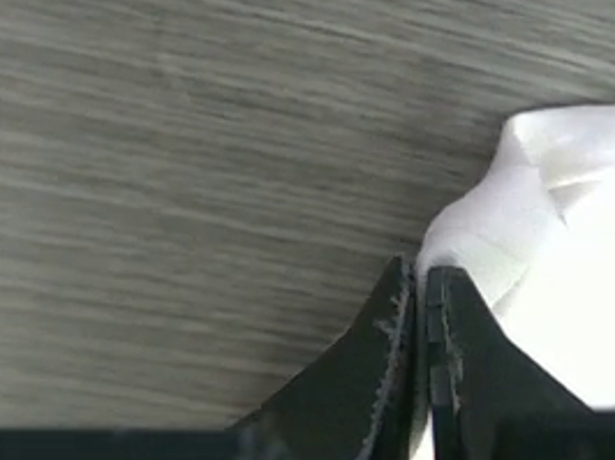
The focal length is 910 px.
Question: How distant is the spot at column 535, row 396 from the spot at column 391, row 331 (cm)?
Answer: Approx. 2.6 cm

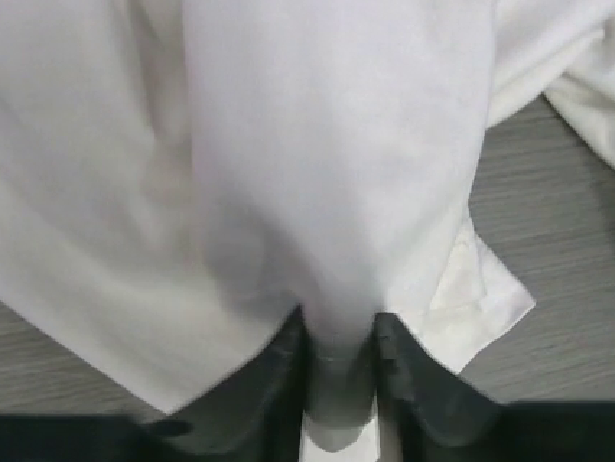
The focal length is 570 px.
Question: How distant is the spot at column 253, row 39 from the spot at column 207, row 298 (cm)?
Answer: Approx. 6.7 cm

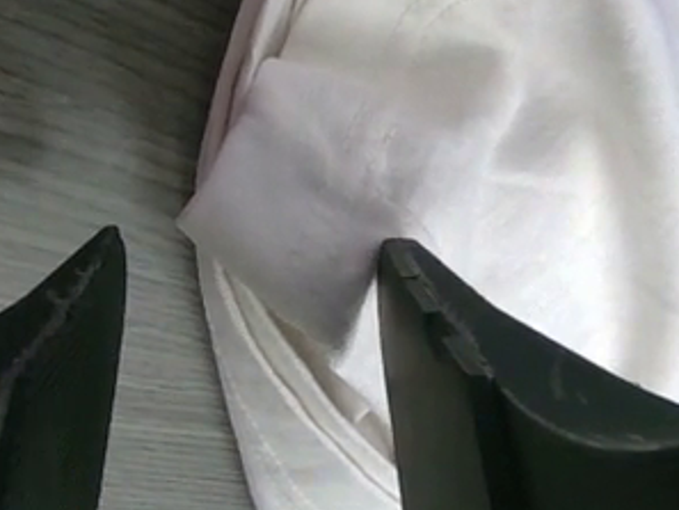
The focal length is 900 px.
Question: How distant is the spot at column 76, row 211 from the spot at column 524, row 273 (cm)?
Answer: Approx. 9.1 cm

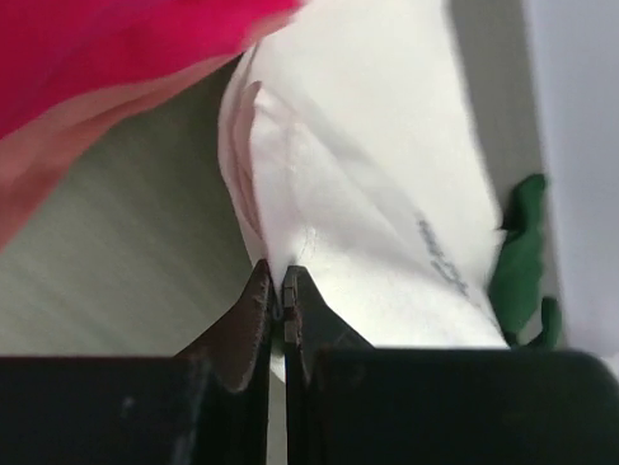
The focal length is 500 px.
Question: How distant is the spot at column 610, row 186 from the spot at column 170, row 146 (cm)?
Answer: Approx. 56.3 cm

